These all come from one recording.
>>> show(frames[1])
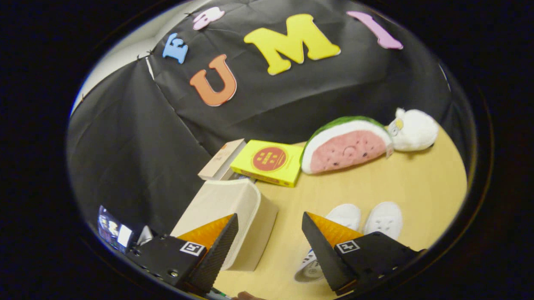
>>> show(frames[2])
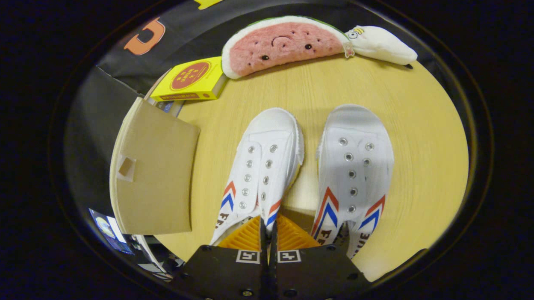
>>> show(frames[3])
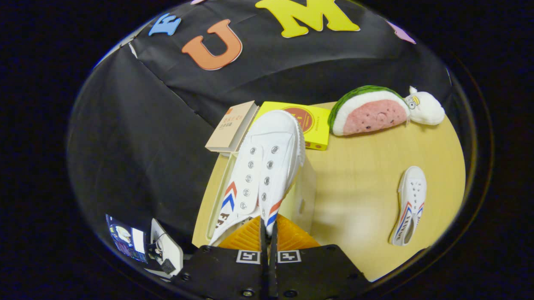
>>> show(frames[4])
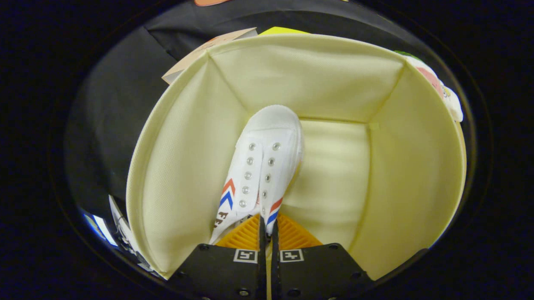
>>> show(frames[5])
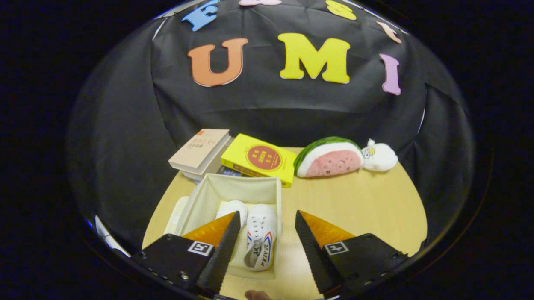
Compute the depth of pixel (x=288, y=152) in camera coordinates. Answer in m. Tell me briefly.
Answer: The camera is separated from pixel (x=288, y=152) by 0.450m.
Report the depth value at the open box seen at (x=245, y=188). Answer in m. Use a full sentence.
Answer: The camera depth at the open box seen at (x=245, y=188) is 0.286m.
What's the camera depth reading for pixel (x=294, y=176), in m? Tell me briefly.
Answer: Pixel (x=294, y=176) has a depth from the camera of 0.426m.
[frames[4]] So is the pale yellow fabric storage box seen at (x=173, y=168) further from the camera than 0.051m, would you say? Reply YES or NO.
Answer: YES
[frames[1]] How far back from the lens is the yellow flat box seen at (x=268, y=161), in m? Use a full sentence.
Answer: The camera depth at the yellow flat box seen at (x=268, y=161) is 0.483m.
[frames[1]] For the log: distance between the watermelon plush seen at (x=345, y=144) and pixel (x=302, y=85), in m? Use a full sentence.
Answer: distance from the watermelon plush seen at (x=345, y=144) to pixel (x=302, y=85) is roughly 0.336m
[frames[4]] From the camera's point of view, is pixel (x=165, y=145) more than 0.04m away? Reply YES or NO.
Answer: YES
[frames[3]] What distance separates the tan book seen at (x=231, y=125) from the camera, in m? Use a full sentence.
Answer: The range from the camera to the tan book seen at (x=231, y=125) is 0.528m.
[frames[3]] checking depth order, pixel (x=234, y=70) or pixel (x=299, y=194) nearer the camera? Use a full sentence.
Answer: In the comparison between pixel (x=234, y=70) and pixel (x=299, y=194), the closer to the camera is pixel (x=299, y=194).
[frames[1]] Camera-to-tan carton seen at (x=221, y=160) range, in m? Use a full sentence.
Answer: Looking through the camera, the tan carton seen at (x=221, y=160) is about 0.572m away.
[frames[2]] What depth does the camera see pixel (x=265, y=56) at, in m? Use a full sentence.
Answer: From where the picture was taken, pixel (x=265, y=56) is about 0.206m away.
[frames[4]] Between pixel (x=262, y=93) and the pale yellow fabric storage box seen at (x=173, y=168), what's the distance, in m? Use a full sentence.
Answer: The Euclidean distance from pixel (x=262, y=93) to the pale yellow fabric storage box seen at (x=173, y=168) measures 0.140m.
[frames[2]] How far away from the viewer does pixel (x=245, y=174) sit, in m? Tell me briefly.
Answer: Looking through the camera, pixel (x=245, y=174) is about 0.150m away.
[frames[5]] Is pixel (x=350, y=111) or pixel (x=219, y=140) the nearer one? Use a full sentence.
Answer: Comparing pixel (x=350, y=111) and pixel (x=219, y=140), the smaller distance from the camera belongs to pixel (x=219, y=140).
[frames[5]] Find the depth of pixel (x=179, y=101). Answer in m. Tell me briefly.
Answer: The camera is separated from pixel (x=179, y=101) by 0.567m.
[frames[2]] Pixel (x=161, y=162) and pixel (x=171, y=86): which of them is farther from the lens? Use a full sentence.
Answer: Of pixel (x=161, y=162) and pixel (x=171, y=86), the more remote from the camera is pixel (x=171, y=86).
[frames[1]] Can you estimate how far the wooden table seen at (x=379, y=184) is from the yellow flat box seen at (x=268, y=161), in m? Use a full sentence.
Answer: The distance from the yellow flat box seen at (x=268, y=161) to the wooden table seen at (x=379, y=184) is 0.372m.
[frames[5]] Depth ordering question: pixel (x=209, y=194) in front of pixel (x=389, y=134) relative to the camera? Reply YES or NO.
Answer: YES
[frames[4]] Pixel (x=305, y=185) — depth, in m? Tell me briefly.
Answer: The camera depth at pixel (x=305, y=185) is 0.171m.
